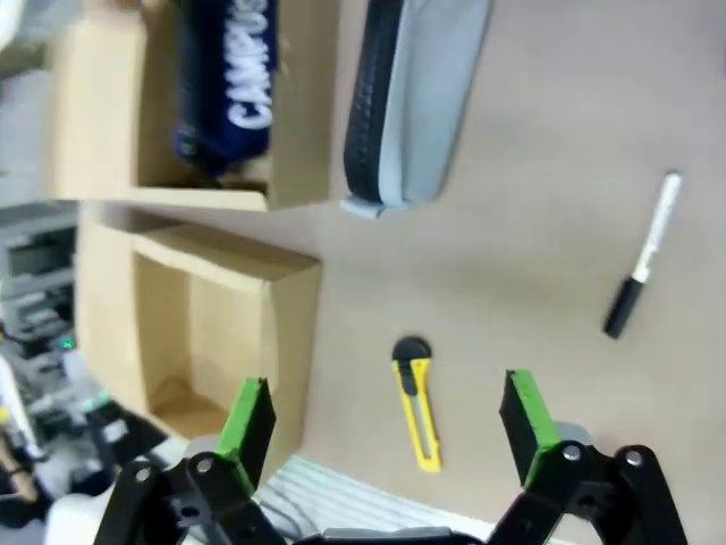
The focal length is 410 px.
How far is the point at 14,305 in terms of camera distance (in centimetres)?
143.8

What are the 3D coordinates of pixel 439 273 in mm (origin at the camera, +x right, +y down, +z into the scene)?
(64, -6, 342)

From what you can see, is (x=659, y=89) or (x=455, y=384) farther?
(x=455, y=384)

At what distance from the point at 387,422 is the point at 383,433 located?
0.014 m

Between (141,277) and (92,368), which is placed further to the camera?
(92,368)

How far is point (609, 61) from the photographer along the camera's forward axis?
24.2 centimetres

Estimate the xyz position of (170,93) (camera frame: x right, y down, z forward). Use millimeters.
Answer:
(-211, -204, 385)

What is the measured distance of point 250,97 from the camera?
35.2 centimetres

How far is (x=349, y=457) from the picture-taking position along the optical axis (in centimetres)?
43.6

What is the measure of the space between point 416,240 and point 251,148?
0.175 meters

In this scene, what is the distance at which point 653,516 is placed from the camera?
64 mm

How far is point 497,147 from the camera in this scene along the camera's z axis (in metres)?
0.298

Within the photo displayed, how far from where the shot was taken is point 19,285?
145.8cm

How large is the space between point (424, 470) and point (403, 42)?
1.276 ft

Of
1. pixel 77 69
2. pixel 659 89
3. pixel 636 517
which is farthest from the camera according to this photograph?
pixel 77 69

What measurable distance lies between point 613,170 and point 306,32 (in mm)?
263

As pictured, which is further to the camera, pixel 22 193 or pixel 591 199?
pixel 22 193

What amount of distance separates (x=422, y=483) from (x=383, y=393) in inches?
4.54

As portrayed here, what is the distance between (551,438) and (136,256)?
42.1 centimetres

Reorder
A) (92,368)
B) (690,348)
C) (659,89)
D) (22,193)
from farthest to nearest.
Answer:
(22,193) > (92,368) > (690,348) > (659,89)

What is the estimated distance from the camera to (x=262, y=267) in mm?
348

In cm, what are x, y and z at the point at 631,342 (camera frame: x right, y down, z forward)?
(21.7, 5.0, 28.3)

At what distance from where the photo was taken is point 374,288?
1.219 ft
